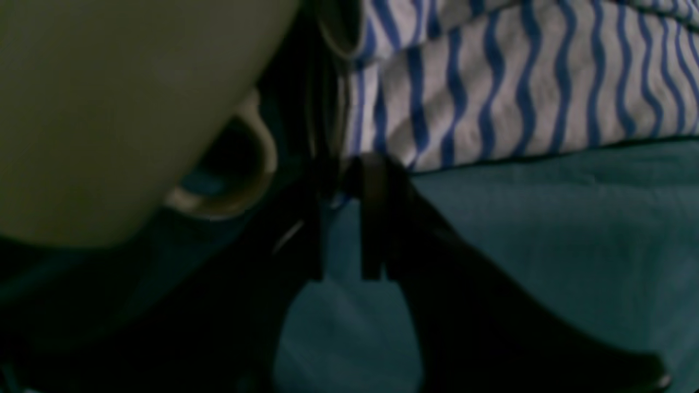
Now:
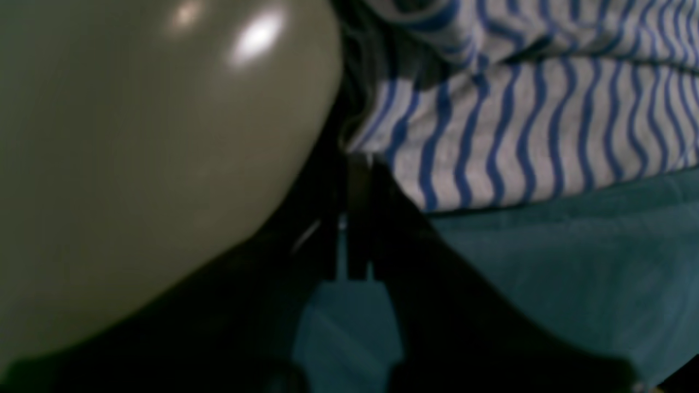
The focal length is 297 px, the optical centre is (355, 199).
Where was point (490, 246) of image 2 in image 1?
[501, 199]
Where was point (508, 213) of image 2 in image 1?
[524, 165]
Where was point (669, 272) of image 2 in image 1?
out of view
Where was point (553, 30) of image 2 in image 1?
out of view
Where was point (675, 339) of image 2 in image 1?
out of view
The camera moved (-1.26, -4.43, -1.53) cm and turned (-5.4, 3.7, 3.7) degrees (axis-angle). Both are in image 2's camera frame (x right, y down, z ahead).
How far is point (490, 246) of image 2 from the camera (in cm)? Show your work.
Match in image 1: (501, 199)
Lens distortion: small
Without the rotation = (501, 199) rotated by (5.4, -3.7, -3.7) degrees = (477, 163)
Shift in y = 163 − 246 = -83 px
Pixels from centre = 163 − 199 = -36 px
Depth = (focal length × move down − pixels from centre × move ahead) ÷ shift = (297 × (-4.43) − (-36) × (-1.53)) ÷ (-83) = (-1315.71 − 55.08) ÷ (-83) = -1370.79 ÷ (-83) = 16.5 cm
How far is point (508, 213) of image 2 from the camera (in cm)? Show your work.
Match in image 1: (524, 165)
Lens distortion: small
Without the rotation = (524, 165) rotated by (5.4, -3.7, -3.7) degrees = (499, 128)
Shift in y = 128 − 213 = -85 px
Pixels from centre = 128 − 199 = -71 px
Depth = (focal length × move down − pixels from centre × move ahead) ÷ shift = (297 × (-4.43) − (-71) × (-1.53)) ÷ (-85) = (-1315.71 − 108.63) ÷ (-85) = -1424.34 ÷ (-85) = 16.8 cm
